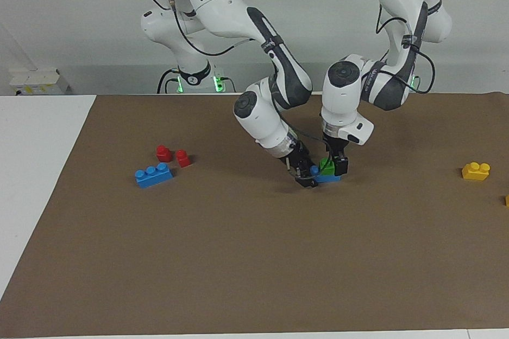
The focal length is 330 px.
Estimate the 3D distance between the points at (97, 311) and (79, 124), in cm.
64.5
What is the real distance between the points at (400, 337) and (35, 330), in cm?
84.8
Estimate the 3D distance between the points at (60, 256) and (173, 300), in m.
0.335
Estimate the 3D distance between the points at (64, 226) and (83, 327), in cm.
29.2
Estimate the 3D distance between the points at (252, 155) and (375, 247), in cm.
47.2
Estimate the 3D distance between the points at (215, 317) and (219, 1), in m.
0.739
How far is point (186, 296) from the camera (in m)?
0.824
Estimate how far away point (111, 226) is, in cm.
92.7
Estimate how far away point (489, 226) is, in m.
0.947
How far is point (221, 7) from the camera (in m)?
0.757
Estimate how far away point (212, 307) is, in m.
0.812
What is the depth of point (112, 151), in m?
1.076
